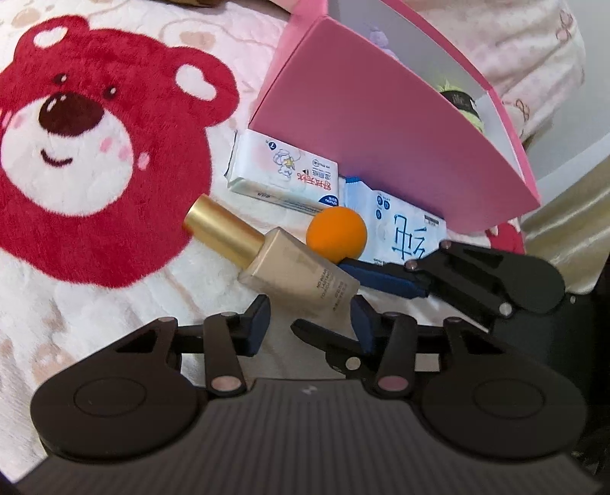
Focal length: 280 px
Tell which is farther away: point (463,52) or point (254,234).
point (463,52)
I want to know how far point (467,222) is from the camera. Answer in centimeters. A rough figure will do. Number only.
27
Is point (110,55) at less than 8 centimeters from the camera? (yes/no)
No.
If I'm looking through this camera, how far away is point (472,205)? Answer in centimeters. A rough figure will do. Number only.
24
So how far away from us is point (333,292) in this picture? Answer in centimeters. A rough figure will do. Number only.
16
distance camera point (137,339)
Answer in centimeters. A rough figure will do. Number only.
7
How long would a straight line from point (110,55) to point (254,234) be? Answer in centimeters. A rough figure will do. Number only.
19
